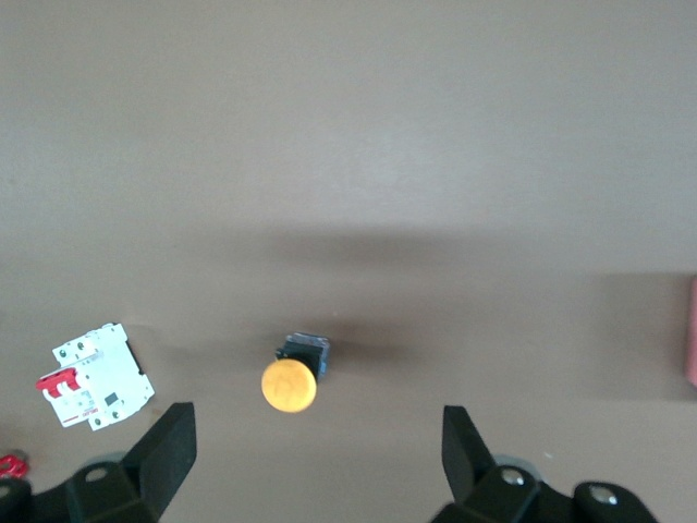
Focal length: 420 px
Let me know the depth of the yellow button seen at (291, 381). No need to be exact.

approximately 295 millimeters

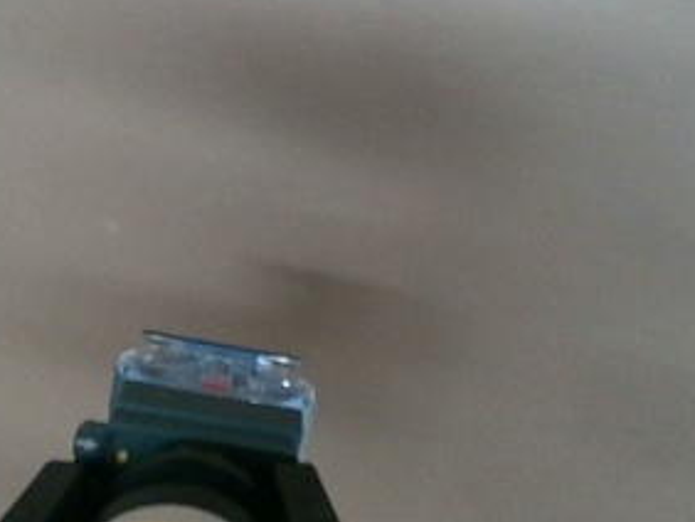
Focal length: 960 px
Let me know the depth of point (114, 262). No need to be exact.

approximately 290 millimeters

